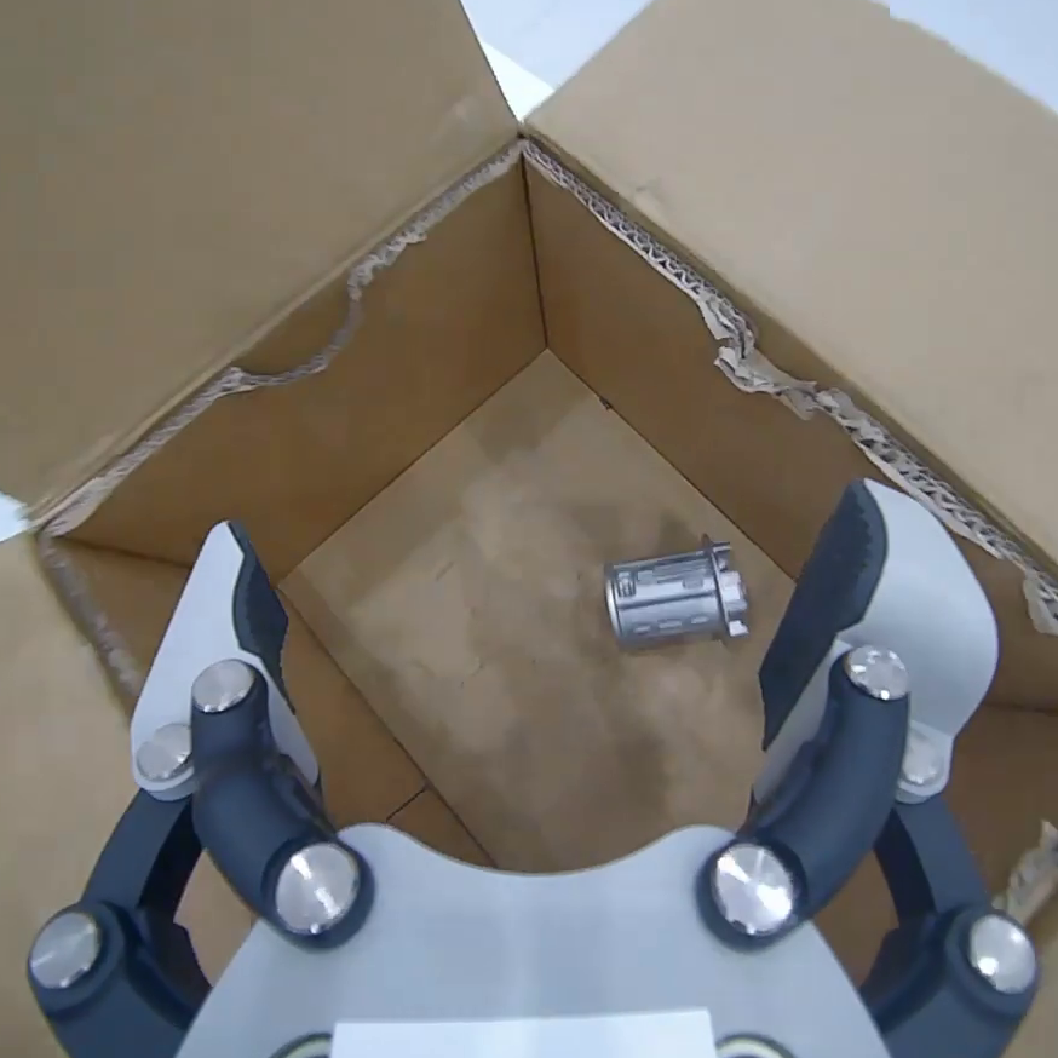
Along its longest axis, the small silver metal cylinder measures three inches.
